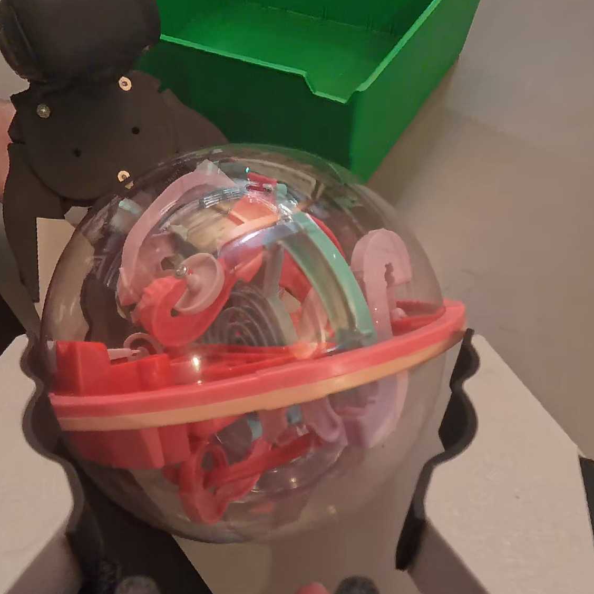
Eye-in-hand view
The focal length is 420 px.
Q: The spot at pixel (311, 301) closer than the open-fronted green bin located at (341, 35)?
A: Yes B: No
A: A
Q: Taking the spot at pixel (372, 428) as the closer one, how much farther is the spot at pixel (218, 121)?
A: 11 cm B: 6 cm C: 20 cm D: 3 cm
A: C
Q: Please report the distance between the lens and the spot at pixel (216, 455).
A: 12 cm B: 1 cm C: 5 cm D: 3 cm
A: A
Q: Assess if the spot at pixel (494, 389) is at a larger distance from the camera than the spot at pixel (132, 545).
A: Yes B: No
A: B
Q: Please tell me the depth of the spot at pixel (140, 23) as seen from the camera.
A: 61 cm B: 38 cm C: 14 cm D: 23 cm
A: C
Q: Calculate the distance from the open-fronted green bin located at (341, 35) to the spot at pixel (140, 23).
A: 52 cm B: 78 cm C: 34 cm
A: C
